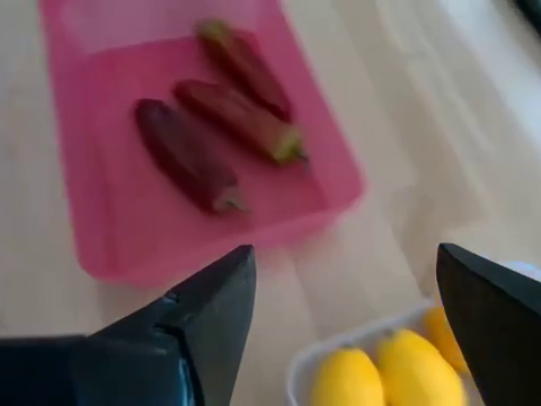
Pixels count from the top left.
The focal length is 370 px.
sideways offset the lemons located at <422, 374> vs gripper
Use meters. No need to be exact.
0.06 m right
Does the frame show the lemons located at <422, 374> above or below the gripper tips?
below
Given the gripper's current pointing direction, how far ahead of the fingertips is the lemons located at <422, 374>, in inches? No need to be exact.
3 in
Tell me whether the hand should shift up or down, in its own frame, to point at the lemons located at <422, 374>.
down
